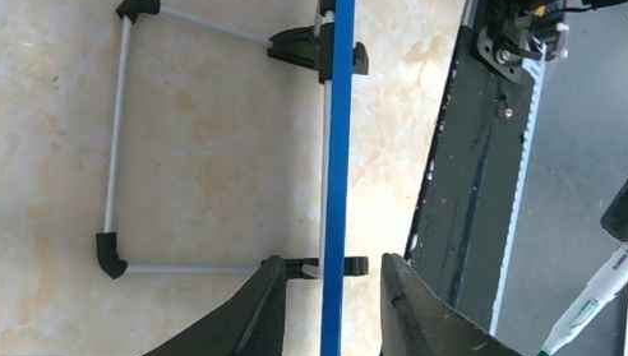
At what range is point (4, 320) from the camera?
269mm

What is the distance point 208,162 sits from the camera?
34.1cm

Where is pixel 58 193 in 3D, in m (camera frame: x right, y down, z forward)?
(-0.132, 0.008, 0.288)

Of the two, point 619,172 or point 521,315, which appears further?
point 619,172

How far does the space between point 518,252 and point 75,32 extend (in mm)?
424

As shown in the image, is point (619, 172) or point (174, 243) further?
point (619, 172)

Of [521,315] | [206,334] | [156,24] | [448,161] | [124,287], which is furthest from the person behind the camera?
[521,315]

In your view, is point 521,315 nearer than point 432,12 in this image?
No

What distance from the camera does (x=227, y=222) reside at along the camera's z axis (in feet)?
1.132

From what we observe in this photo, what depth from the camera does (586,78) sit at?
634 mm

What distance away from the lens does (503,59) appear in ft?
1.693

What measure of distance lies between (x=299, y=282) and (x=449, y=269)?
0.517ft

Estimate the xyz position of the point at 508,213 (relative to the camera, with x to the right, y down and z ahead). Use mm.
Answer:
(187, 34, 520)

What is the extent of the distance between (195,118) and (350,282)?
0.536 ft

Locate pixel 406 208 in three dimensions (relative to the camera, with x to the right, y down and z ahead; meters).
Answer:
(0.075, 0.025, 0.443)

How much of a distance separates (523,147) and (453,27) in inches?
5.59

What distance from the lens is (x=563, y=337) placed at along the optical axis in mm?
196

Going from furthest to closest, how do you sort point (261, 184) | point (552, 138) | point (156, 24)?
point (552, 138) > point (261, 184) > point (156, 24)

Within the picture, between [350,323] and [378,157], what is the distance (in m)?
0.128

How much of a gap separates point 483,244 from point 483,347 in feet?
1.402

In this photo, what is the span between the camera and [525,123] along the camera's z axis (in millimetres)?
546

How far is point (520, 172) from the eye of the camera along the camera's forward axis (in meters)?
0.537

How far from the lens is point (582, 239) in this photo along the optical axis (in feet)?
1.976
